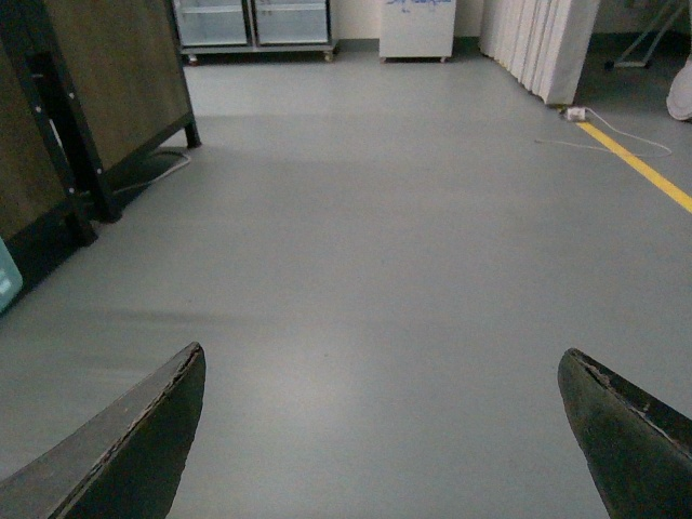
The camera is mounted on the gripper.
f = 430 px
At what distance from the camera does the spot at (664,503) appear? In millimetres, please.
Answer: It's about 71 mm away.
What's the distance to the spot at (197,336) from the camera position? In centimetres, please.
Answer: 88.7 cm.
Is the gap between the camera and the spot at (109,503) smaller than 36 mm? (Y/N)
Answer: N
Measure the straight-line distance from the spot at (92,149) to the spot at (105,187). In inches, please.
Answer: Around 4.5 in.
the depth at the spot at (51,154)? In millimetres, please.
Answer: Roughly 1042 mm.
